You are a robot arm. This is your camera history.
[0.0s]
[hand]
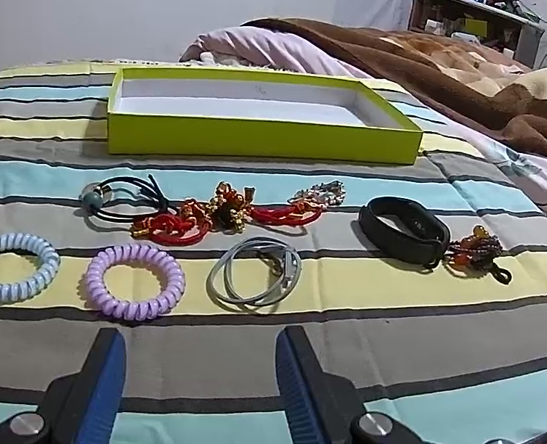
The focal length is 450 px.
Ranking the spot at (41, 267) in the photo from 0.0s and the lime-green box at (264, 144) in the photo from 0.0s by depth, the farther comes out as the lime-green box at (264, 144) in the photo from 0.0s.
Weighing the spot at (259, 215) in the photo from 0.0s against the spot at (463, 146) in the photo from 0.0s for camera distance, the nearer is the spot at (259, 215) in the photo from 0.0s.
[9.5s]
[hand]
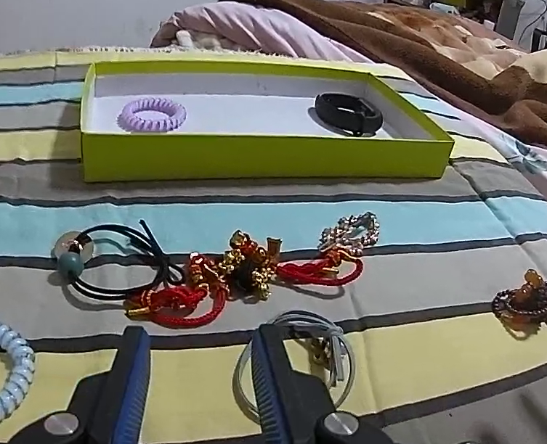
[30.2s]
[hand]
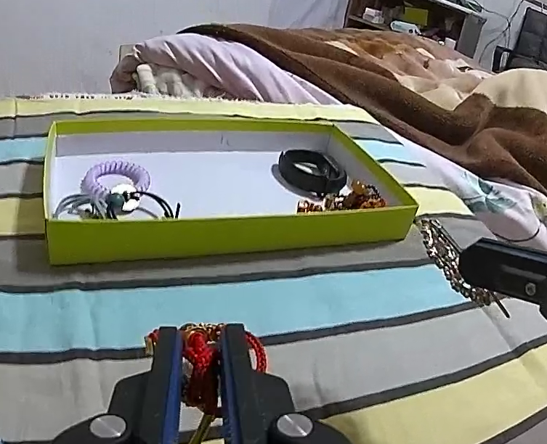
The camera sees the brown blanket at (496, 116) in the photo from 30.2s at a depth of 0.775 m.
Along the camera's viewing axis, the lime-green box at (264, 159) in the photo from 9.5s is 0.287 m out.
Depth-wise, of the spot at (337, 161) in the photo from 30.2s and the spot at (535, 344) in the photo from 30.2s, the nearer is the spot at (535, 344) in the photo from 30.2s.
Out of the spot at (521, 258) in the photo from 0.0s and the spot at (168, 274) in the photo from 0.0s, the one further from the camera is the spot at (521, 258) in the photo from 0.0s.
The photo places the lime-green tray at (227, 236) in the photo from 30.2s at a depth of 0.285 m.
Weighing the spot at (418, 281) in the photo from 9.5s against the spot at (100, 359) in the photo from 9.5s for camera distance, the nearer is the spot at (100, 359) in the photo from 9.5s.
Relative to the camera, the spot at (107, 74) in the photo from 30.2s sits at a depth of 1.404 m.
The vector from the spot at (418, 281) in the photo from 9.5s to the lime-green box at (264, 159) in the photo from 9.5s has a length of 0.123 m.
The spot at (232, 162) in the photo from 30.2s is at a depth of 0.401 m.
